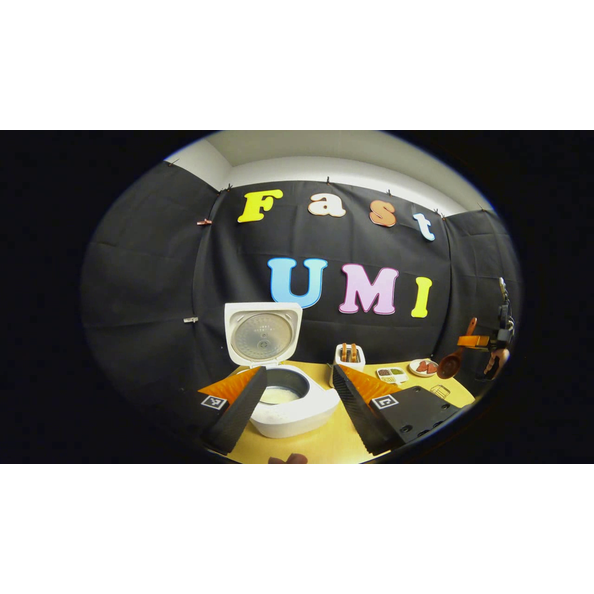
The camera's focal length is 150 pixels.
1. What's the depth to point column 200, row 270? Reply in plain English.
The camera is separated from point column 200, row 270 by 31.8 in.
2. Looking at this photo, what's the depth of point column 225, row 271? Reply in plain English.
The range from the camera to point column 225, row 271 is 32.4 in.
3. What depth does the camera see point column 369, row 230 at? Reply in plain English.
The depth of point column 369, row 230 is 29.2 in.
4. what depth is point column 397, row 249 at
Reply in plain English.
Looking through the camera, point column 397, row 249 is about 28.3 in away.
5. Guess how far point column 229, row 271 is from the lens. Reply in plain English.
Measured from the camera, point column 229, row 271 is 32.4 in away.
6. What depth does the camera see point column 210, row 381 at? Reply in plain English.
The camera is separated from point column 210, row 381 by 32.5 in.
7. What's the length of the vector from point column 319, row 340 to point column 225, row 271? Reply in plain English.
The Euclidean distance from point column 319, row 340 to point column 225, row 271 measures 29.0 in.
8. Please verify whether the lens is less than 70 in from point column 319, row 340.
Yep.
